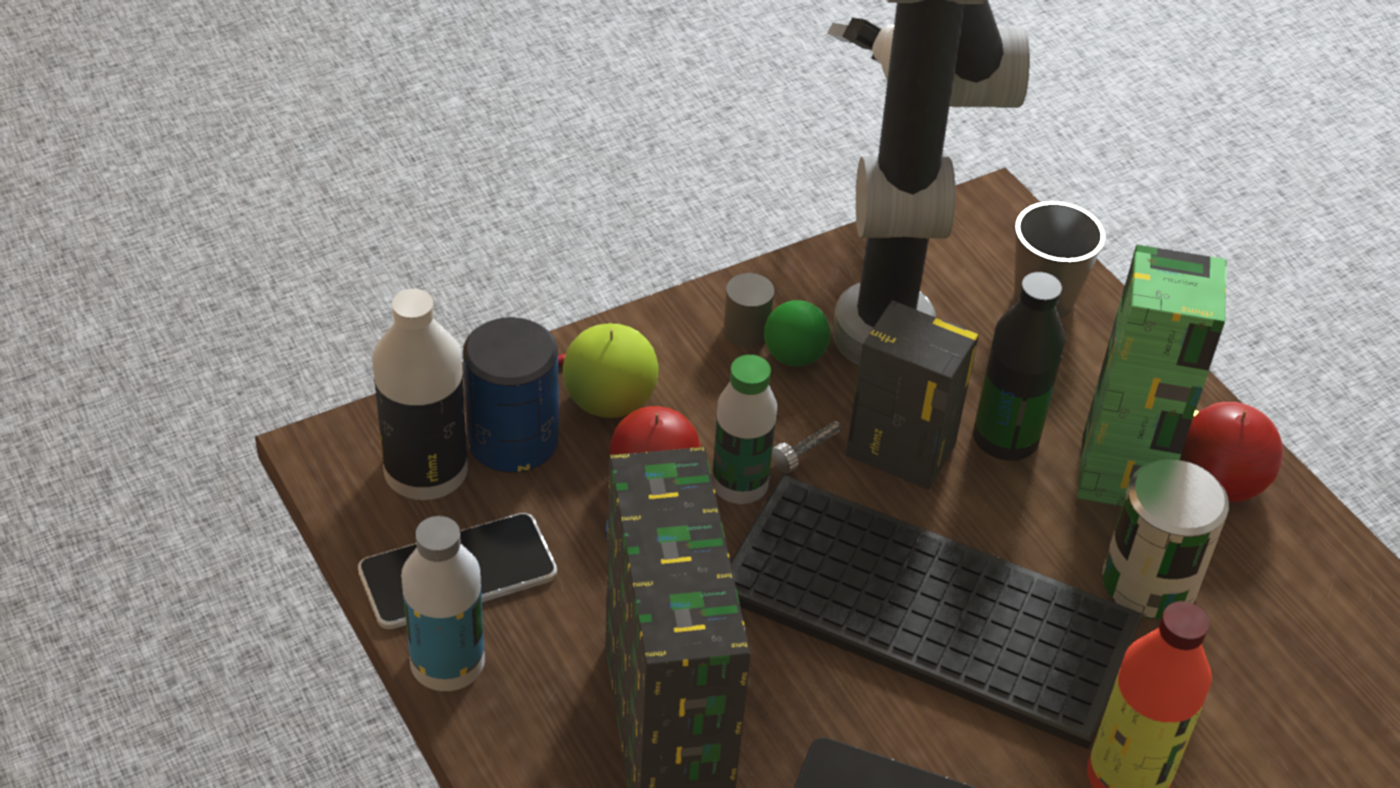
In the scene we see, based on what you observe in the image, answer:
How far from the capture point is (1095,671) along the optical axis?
1474mm

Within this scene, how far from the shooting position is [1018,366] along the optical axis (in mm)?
1559

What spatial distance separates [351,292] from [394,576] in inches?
44.65

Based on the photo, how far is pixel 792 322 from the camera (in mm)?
1661

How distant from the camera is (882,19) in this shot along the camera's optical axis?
3.060 metres

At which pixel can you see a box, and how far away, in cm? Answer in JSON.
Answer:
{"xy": [673, 623], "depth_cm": 123.9}

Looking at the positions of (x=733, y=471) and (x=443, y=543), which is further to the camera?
(x=733, y=471)

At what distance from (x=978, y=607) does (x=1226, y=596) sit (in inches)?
7.99

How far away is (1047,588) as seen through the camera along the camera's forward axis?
1.526m

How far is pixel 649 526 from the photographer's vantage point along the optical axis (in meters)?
1.292

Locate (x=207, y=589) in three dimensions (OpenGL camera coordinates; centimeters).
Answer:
(-55.7, -22.1, -225.3)

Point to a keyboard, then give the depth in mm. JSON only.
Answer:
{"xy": [934, 609], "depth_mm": 1507}

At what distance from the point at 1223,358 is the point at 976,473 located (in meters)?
1.069

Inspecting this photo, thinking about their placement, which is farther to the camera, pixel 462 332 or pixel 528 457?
pixel 462 332

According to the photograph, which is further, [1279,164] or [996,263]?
[1279,164]

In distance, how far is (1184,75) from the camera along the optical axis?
9.838 ft

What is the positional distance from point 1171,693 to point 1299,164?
5.671 ft

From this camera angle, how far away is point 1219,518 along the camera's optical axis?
1461mm

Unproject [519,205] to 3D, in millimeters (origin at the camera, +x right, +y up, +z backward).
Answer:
(-247, 258, -2726)
